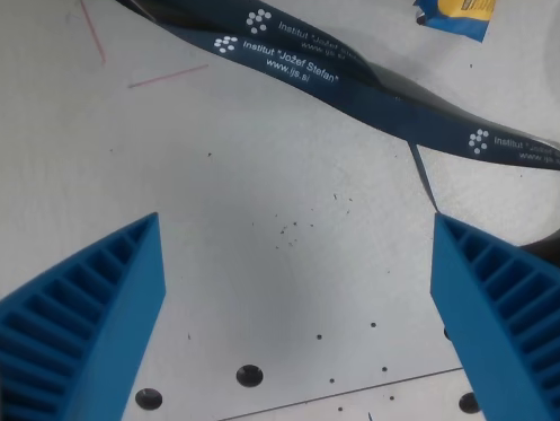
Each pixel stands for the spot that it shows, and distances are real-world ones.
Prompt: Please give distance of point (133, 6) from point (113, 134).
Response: roughly 7.2 centimeters

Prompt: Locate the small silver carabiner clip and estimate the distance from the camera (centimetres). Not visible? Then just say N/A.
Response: N/A

